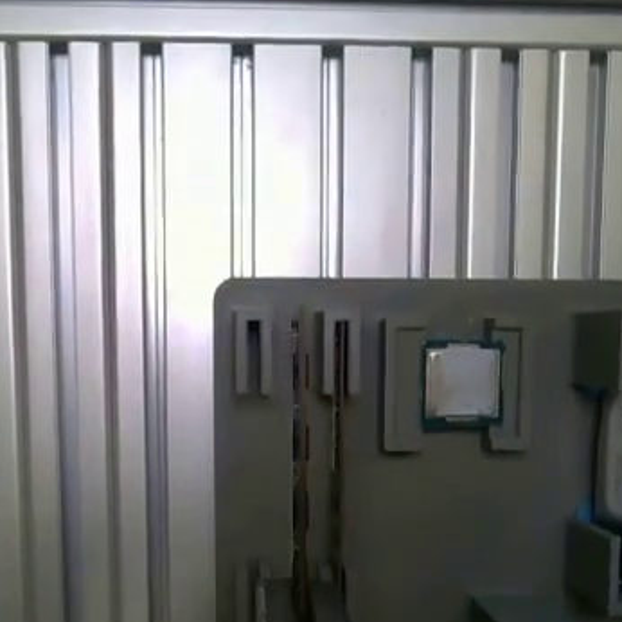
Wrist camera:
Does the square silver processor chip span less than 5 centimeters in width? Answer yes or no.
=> yes
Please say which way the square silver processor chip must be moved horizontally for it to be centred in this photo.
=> left
